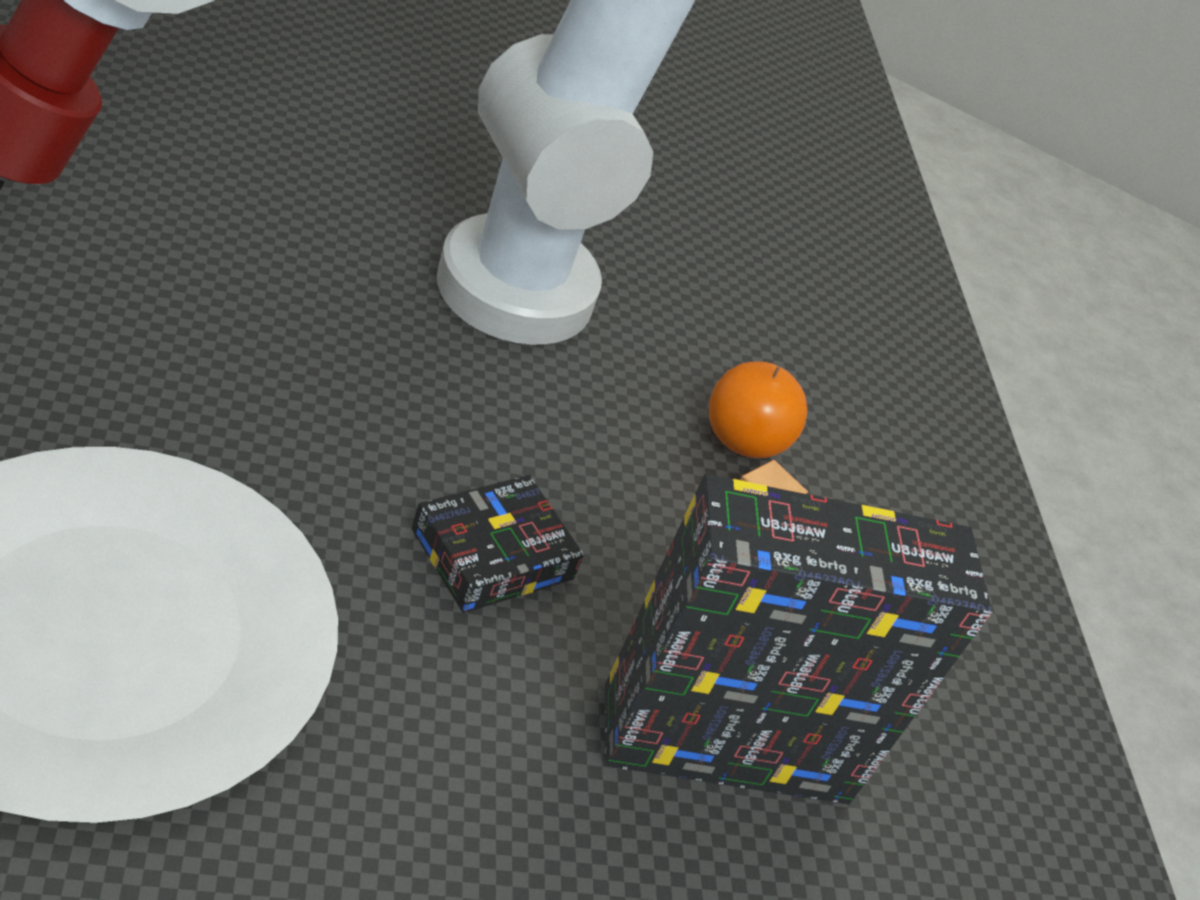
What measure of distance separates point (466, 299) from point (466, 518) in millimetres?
227

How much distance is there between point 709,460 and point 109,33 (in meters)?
0.51

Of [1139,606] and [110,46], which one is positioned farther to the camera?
[1139,606]

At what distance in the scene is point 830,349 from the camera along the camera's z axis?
4.025 feet

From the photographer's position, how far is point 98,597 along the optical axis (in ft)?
2.79

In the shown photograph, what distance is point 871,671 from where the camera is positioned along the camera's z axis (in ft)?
2.64

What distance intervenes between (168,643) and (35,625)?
7.4 centimetres

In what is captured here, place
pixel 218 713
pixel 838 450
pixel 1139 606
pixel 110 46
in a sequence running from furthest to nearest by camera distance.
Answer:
pixel 1139 606 > pixel 110 46 > pixel 838 450 > pixel 218 713

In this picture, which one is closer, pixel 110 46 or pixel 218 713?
pixel 218 713

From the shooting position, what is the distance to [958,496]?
1138 millimetres

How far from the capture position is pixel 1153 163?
334.9 centimetres

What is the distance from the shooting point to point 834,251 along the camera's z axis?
133.4 centimetres

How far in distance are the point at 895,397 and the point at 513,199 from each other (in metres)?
0.37

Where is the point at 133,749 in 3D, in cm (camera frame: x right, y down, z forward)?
(-25.2, 16.2, 78.7)

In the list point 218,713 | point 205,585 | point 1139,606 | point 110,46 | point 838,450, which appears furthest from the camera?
point 1139,606

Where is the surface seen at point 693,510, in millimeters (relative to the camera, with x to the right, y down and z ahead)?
(51, 33, 789)

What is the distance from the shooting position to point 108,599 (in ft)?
2.80

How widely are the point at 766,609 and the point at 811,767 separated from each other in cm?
15.4

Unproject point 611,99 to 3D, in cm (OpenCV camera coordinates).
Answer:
(0.8, -24.2, 100.4)

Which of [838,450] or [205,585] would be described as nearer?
[205,585]

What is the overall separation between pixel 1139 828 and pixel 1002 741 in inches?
4.00

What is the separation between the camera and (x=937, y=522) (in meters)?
0.81

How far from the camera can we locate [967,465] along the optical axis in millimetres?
1169
